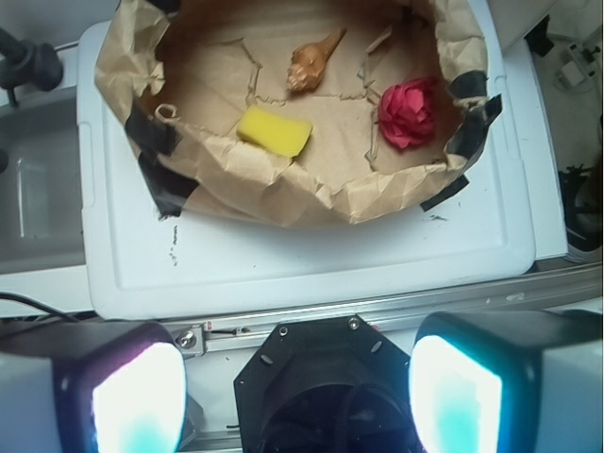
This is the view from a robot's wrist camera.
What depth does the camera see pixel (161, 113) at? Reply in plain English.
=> The range from the camera to pixel (161, 113) is 161 mm.
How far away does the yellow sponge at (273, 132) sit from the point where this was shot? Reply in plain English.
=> Along the camera's viewing axis, the yellow sponge at (273, 132) is 257 mm out.
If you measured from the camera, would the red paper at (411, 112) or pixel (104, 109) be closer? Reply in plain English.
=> Between the red paper at (411, 112) and pixel (104, 109), the one that comes first in depth is the red paper at (411, 112).
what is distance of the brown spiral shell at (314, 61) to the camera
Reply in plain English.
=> The scene depth at the brown spiral shell at (314, 61) is 268 mm.
